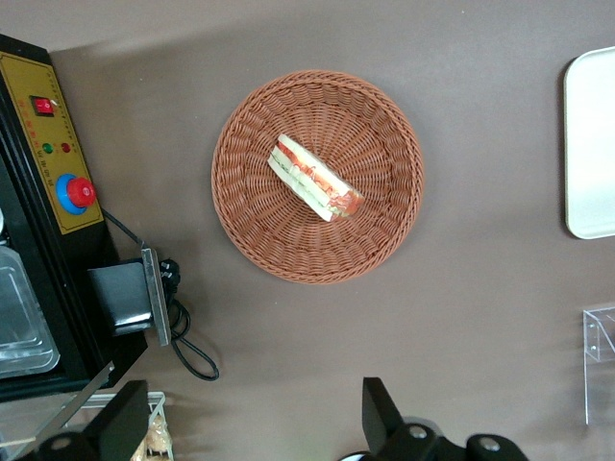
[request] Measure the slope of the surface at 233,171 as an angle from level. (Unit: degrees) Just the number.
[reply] 60
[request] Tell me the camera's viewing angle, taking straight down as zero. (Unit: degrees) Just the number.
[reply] 14
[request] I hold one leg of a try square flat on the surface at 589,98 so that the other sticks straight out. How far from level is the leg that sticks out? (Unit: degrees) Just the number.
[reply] 89
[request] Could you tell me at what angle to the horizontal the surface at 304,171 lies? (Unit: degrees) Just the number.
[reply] 40
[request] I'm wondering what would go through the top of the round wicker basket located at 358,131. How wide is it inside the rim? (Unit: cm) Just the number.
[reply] 27.4
